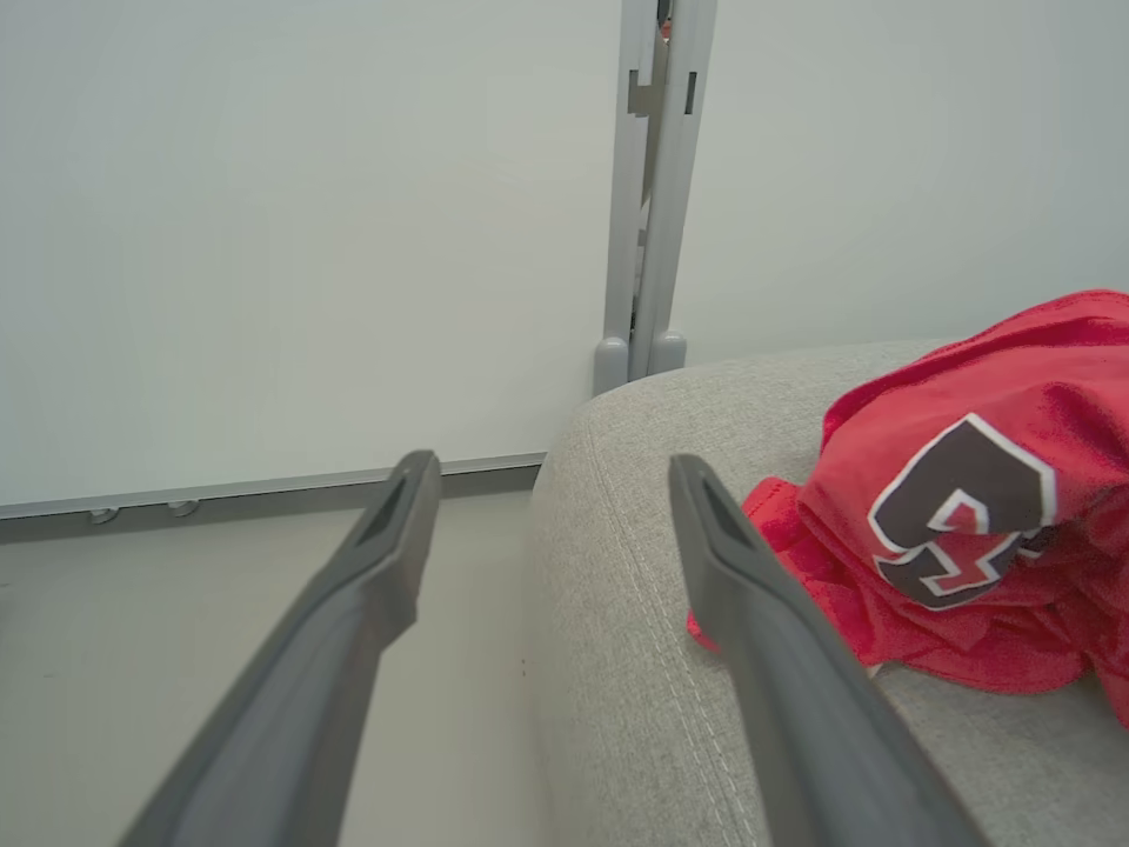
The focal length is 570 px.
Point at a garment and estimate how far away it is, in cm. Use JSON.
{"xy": [1027, 527], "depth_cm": 13.7}
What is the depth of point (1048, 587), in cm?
17.1
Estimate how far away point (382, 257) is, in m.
0.54
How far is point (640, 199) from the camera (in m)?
0.55
